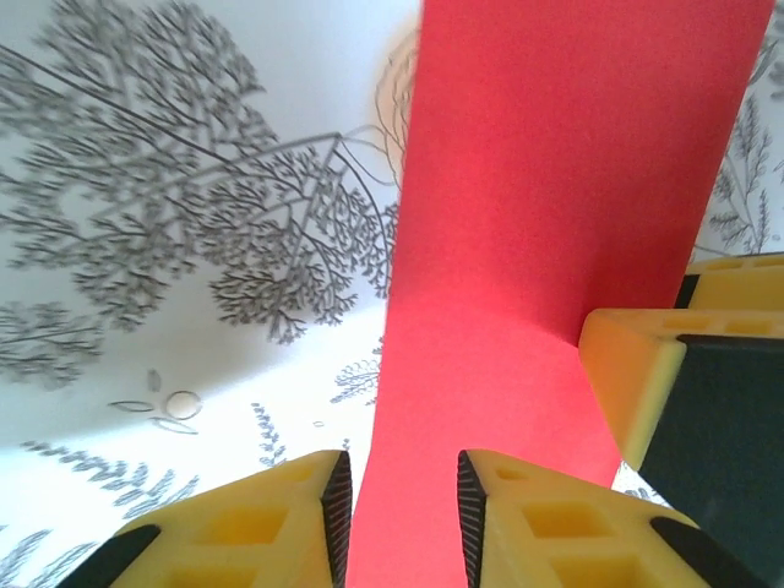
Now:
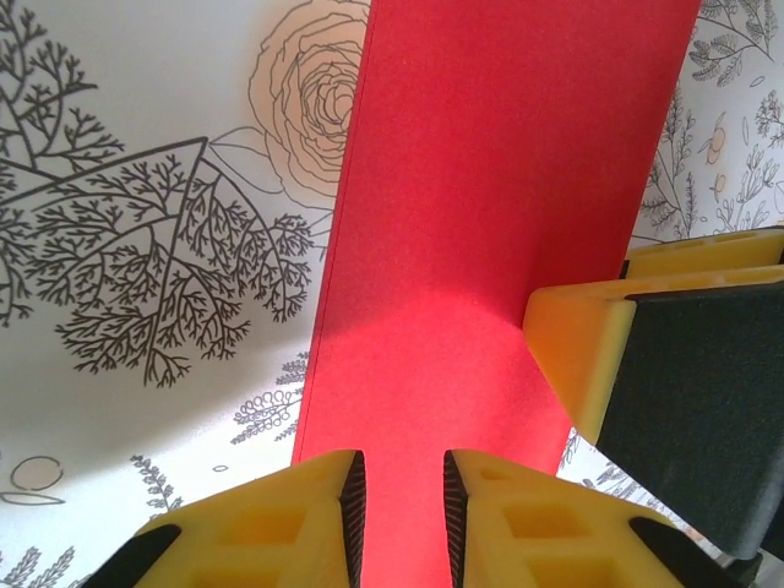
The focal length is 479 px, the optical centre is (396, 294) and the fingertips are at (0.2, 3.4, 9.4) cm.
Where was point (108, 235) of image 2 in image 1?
[257, 210]
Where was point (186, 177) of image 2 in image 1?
[321, 165]
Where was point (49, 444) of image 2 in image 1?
[195, 381]
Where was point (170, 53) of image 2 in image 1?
[320, 63]
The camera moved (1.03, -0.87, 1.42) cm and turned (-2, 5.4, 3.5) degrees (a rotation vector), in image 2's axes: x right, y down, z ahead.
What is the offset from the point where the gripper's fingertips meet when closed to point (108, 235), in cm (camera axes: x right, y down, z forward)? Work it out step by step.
Match in image 1: (257, 210)
Lens distortion: small
Without the rotation = (257, 210) rotated by (2, -5.4, -3.5) degrees = (200, 200)
Parallax in x = 200 - 108 = 92 px
Pixels from centre = 200 - 396 = -196 px
Depth = (focal length · move right - pixels from centre · move ahead) / parallax = (479 · 1.03 - (-196) · 1.42) / 92 = (493.37 - (-278.32)) / 92 = 771.69 / 92 = 8.4 cm
Right of the camera = (x - centre x) · depth / focal length = (108 - 396) · 8.4 / 479 = -5.1 cm
Down from the camera = (y - centre y) · depth / focal length = (235 - 294) · 8.4 / 479 = -1.0 cm
From the fingertips = (right, down, depth) - fingertips = (-5.1, -1.0, 8.4) - (0.2, 3.4, 9.4) = (-5.3, -4.4, -1.0) cm
Between the fingers? no
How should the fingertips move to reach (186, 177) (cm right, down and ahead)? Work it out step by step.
Match in image 1: (321, 165)
Lens distortion: small
Without the rotation = (321, 165) rotated by (2, -5.4, -3.5) degrees = (264, 150)
Parallax in x = 264 - 186 = 78 px
Pixels from centre = 264 - 396 = -132 px
Depth = (focal length · move right - pixels from centre · move ahead) / parallax = (479 · 1.03 - (-132) · 1.42) / 78 = (493.37 - (-187.44)) / 78 = 680.81 / 78 = 8.7 cm
Right of the camera = (x - centre x) · depth / focal length = (186 - 396) · 8.7 / 479 = -3.8 cm
Down from the camera = (y - centre y) · depth / focal length = (177 - 294) · 8.7 / 479 = -2.1 cm
From the fingertips = (right, down, depth) - fingertips = (-3.8, -2.1, 8.7) - (0.2, 3.4, 9.4) = (-4.0, -5.5, -0.7) cm
Between the fingers? no
